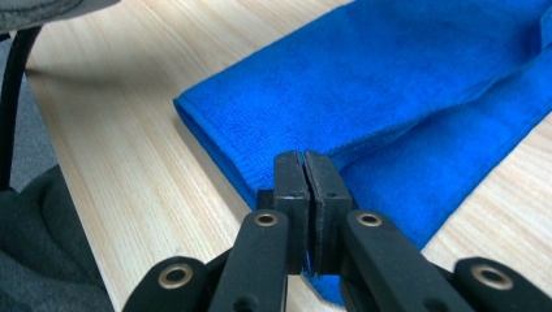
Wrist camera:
Checking: how far is the surface at <427, 216> from the surface at <39, 209>? About 271 millimetres, straight-line.
How far from the camera would you say the surface at <468, 173> is? Its depth is about 155 millimetres.
the surface at <436, 212> or the surface at <39, 209> nearer to camera Pretty sure it's the surface at <436, 212>.
Let me know whether the surface at <427, 216> is farther from the camera than 400 millimetres. (Y/N) N.
